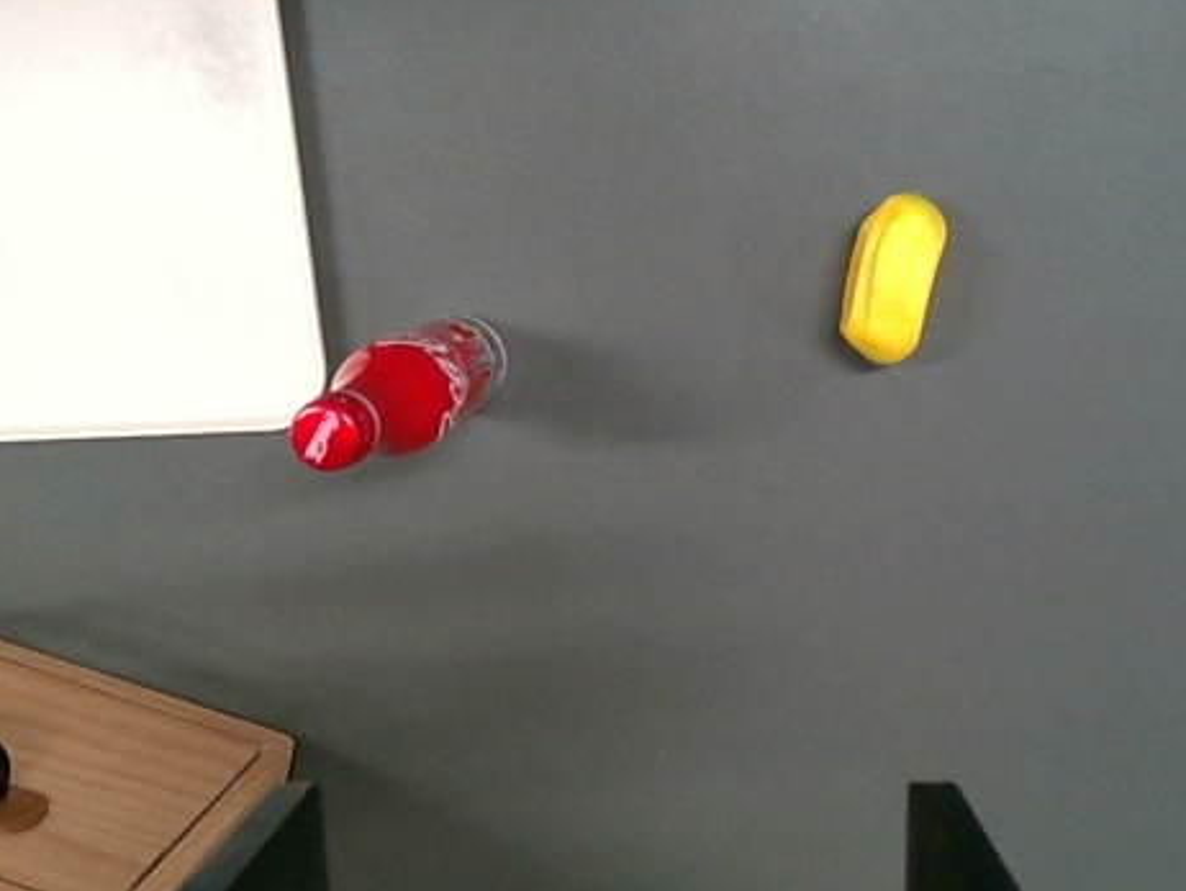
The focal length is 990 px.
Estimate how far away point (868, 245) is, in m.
0.474
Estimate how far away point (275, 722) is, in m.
0.595
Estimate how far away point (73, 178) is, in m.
0.522
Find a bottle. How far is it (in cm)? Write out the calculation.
Location: (401, 391)
Endpoints: (378, 340), (417, 451)
Size in pixels = √((417 - 378)² + (451 - 340)²) = 118 px
True size ≈ 5.1 cm
Distance from the camera = focal length · true size / size in pixels = 990 · 5.1 / 118 = 42.8 cm
